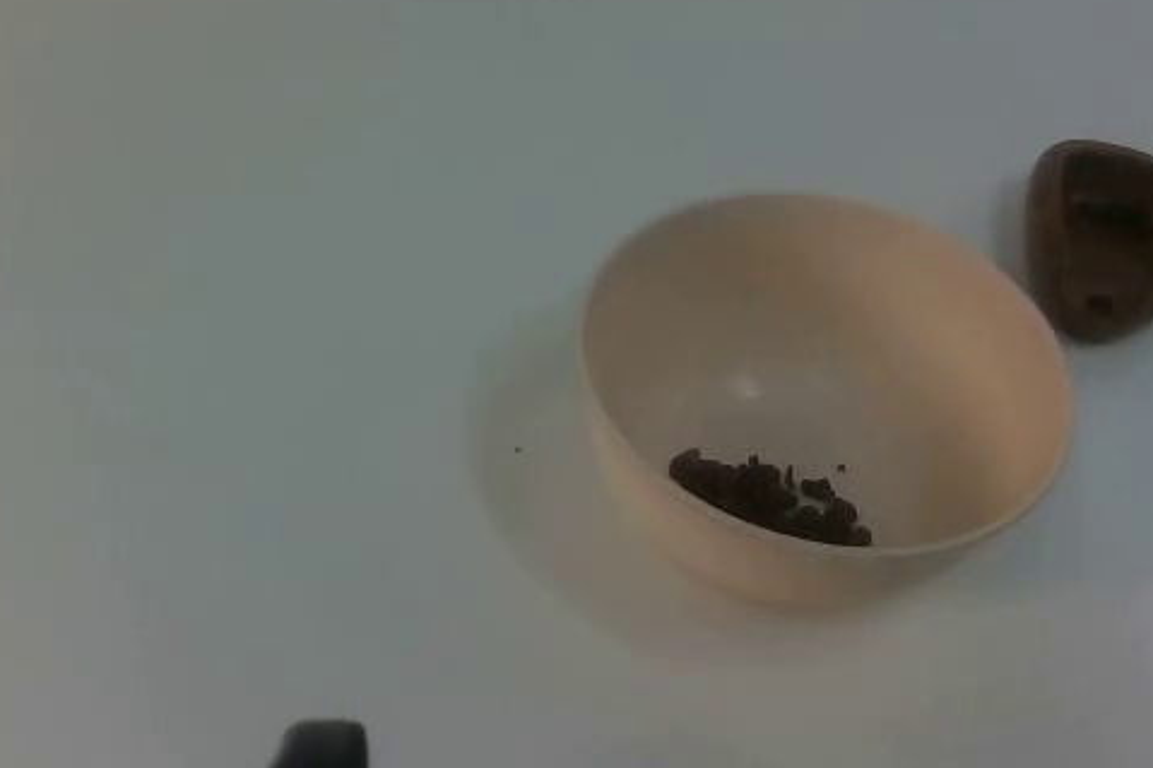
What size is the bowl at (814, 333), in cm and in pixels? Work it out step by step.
Real size ≈ 14.6 cm
Edges: (592, 428), (1063, 359)
Size in the image = √((1063 − 592)² + (428 − 359)²) = 476 px
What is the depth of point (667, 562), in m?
0.477
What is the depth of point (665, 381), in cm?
51.0
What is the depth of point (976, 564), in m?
0.481
